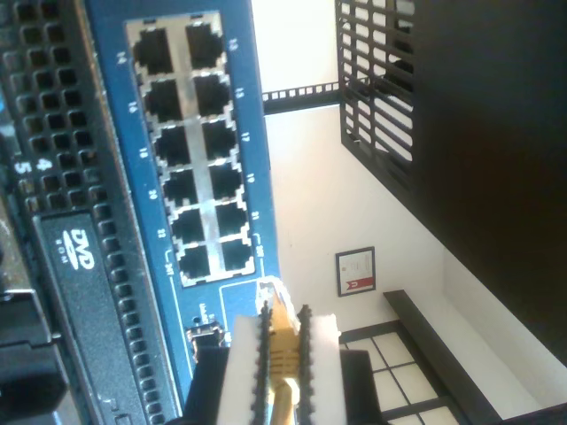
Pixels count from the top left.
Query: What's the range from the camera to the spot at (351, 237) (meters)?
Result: It's 3.910 meters away.
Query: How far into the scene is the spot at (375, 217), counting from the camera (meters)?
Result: Around 3.880 meters.
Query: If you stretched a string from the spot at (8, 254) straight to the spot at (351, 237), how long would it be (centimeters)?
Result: Estimated: 379.9 centimeters.
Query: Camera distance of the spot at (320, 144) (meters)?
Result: Estimated at 3.451 meters.
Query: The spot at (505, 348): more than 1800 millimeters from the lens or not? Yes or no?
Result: Yes.
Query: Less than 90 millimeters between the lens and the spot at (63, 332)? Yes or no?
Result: No.
